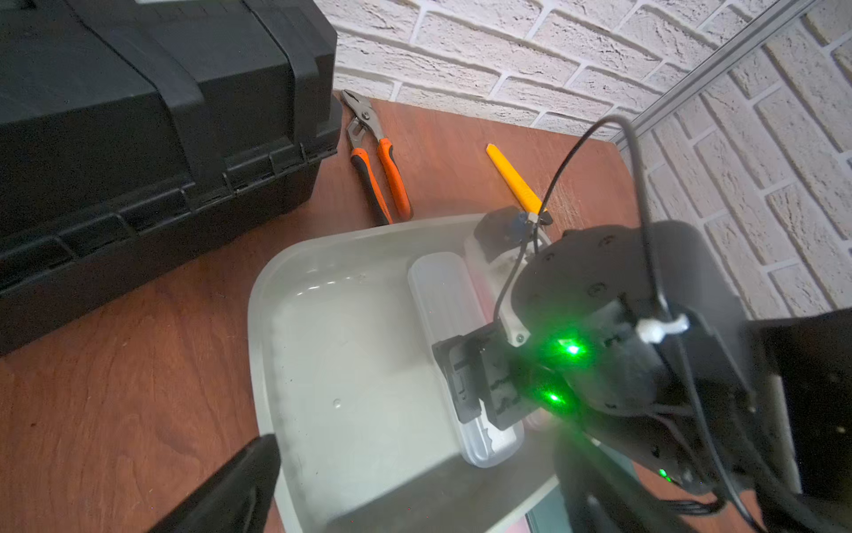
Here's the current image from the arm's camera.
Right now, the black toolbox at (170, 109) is 179 mm from the gripper tips.
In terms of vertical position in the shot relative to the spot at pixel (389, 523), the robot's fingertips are further up.
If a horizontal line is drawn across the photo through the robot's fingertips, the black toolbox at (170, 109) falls above it.
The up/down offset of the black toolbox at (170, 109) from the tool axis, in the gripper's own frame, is 89 mm up.
